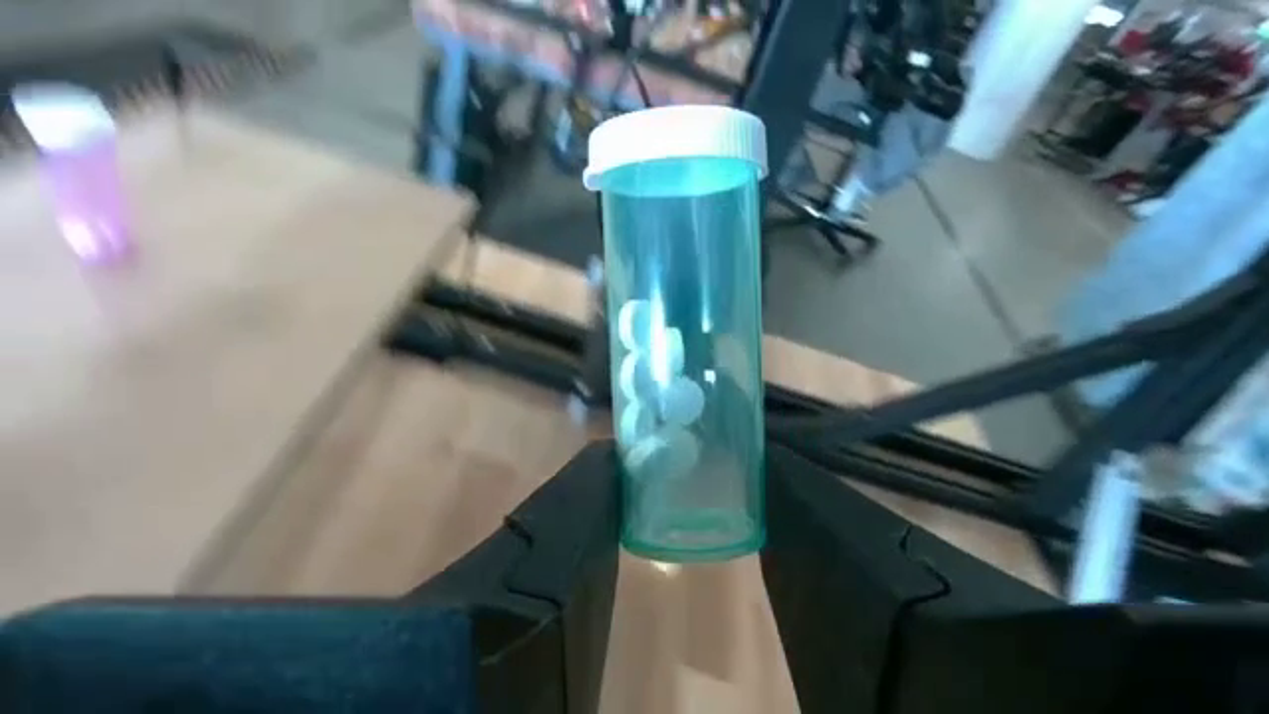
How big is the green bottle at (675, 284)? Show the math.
True span ≈ 6.7 cm
Opposite edges: (675, 106), (675, 562)
Apparent span = 562 − 106 = 456 px
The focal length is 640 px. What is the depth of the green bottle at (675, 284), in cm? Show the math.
Distance from the camera = focal length × true span / apparent span = 640 × 6.7 / 456 = 9.4 cm
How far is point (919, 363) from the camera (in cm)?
247.0
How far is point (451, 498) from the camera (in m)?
0.416
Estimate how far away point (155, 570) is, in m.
0.191
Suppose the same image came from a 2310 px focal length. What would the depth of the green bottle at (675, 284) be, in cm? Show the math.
Distance from the camera = focal length × true span / apparent span = 2310 × 6.7 / 456 = 33.9 cm
